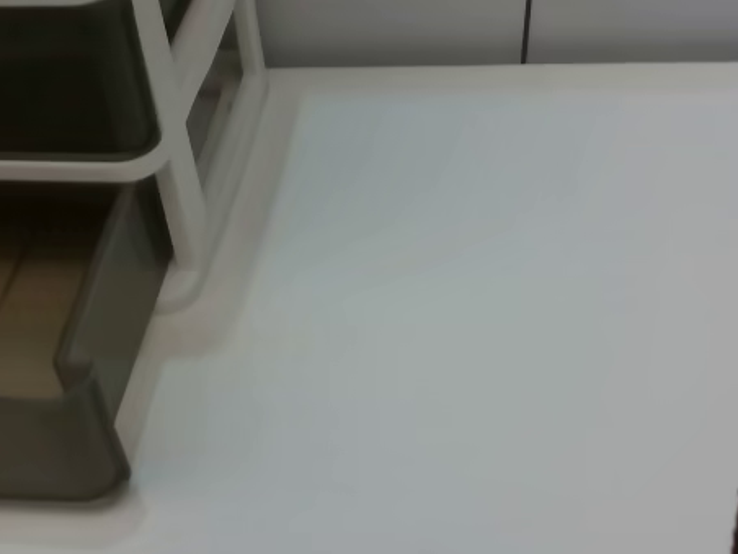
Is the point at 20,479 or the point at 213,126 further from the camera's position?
the point at 213,126

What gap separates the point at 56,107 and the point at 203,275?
0.424ft

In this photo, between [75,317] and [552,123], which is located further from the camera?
[552,123]

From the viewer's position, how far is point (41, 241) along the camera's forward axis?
49.8cm

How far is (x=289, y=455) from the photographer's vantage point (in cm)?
43.2

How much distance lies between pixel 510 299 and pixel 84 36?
0.774ft

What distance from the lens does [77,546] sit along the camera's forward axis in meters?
0.403

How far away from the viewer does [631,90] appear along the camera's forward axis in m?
0.607

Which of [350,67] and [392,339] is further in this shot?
[350,67]

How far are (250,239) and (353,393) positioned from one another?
11.6 cm

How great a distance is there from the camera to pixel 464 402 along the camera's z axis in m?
0.451

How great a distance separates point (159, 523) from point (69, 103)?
177 mm

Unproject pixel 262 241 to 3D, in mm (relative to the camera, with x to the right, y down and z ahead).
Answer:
(-57, -19, 525)

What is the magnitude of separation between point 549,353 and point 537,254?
0.066m

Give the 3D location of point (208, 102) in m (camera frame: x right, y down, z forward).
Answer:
(-0.093, -0.101, 0.575)

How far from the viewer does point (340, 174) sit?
22.08 inches

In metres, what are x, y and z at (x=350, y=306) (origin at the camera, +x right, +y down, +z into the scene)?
(-0.009, 0.015, 0.492)

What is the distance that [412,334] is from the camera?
479 mm

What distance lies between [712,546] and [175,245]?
0.394 metres

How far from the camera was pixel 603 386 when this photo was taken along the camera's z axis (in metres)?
0.457

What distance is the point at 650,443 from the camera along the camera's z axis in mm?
434
